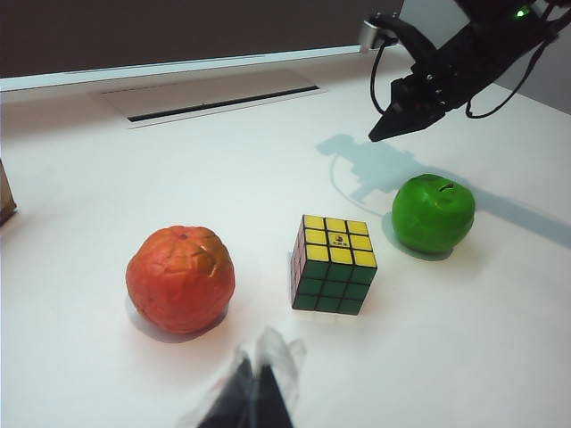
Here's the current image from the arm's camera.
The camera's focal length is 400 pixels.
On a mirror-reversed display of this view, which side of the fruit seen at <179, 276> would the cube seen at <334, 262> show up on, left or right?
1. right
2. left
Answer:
2
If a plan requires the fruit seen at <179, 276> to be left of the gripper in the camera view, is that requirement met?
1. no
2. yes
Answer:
2
